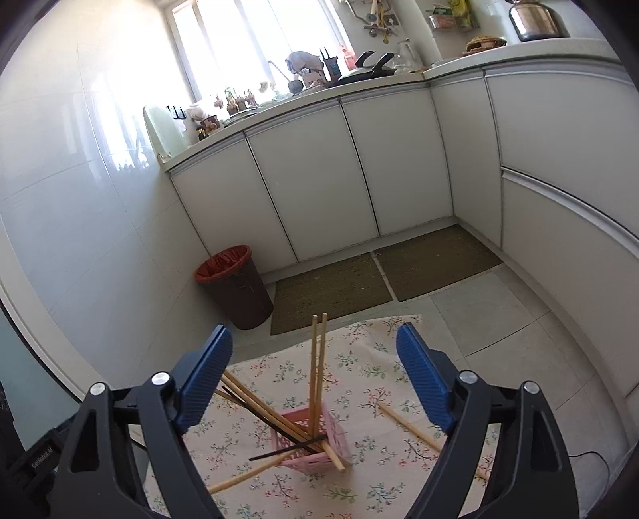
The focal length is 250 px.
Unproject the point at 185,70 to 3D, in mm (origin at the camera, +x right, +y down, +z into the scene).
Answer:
(-899, -1338, 1126)

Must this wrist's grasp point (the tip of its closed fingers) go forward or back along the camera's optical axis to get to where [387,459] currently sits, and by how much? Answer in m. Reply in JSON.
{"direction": "forward", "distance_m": 0.120}

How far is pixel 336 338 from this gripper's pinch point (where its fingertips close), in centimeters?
35.3

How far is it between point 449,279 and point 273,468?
2.802ft

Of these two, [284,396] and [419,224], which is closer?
[284,396]

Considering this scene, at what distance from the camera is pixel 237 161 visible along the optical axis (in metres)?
0.918

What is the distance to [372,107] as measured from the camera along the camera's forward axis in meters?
0.819

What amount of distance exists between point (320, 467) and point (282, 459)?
7.5 centimetres

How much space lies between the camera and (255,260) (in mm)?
1156

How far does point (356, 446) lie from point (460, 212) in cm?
107.3

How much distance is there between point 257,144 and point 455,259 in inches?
37.09

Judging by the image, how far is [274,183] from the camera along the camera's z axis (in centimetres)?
97.5

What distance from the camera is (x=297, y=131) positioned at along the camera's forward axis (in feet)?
2.848

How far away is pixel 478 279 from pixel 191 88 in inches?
78.13

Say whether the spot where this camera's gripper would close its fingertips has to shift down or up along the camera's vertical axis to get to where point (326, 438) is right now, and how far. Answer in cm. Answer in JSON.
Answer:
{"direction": "down", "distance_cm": 16.7}

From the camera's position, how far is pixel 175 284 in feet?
2.711

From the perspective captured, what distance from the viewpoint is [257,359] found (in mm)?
481

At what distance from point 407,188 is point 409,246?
0.278 m

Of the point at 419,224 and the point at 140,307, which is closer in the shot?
the point at 140,307

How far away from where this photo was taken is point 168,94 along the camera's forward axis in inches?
37.79

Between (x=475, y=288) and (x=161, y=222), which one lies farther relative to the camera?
(x=161, y=222)

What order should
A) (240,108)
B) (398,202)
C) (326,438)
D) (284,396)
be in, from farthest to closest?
(240,108), (398,202), (284,396), (326,438)

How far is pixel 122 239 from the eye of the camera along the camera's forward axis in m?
0.601

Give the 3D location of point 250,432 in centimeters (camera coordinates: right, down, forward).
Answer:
(-11.4, 29.5, 34.8)

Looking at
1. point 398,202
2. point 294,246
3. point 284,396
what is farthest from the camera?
point 294,246

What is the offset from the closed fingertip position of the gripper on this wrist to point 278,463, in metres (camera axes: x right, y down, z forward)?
(-0.042, 0.190, 0.080)

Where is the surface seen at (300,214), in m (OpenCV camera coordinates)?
(-0.061, -0.216, 1.051)
